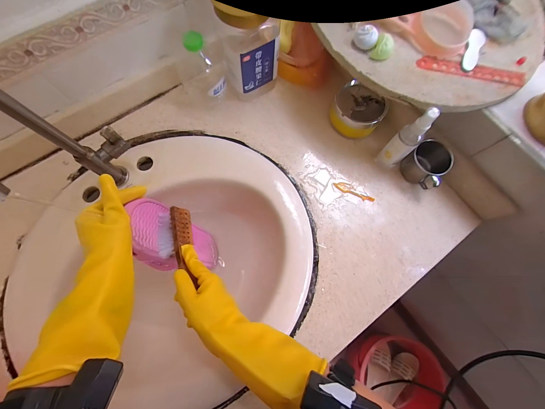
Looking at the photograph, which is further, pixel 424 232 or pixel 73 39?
pixel 424 232

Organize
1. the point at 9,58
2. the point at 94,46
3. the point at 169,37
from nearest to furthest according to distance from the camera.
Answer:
the point at 9,58 < the point at 94,46 < the point at 169,37

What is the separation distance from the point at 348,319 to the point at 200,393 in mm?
258

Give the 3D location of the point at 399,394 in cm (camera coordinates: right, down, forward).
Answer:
(48.3, 72.1, 91.9)

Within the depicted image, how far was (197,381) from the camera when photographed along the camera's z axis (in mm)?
387

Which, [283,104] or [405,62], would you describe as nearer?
[405,62]

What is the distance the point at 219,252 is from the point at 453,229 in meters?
0.462

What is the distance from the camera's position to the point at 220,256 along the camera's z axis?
1.716 feet

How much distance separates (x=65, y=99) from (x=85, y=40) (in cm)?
10.9

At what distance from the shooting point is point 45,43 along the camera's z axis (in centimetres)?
34.3

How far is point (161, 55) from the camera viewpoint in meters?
0.454

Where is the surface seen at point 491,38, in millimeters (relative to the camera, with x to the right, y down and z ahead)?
(348, -264, 385)

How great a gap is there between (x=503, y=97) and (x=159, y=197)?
60.1cm

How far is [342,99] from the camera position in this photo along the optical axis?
467 millimetres

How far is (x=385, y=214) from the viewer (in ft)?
1.479

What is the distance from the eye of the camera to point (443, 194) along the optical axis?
46.3 centimetres

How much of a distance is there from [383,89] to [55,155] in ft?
1.923

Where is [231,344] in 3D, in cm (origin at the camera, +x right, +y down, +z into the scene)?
(-4.7, 16.1, 27.9)

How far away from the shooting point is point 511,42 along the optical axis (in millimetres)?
384

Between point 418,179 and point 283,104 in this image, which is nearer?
point 418,179

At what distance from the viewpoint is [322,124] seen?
49.4 centimetres

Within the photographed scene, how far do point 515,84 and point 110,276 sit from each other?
1.980 ft

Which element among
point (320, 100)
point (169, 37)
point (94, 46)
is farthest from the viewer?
point (320, 100)
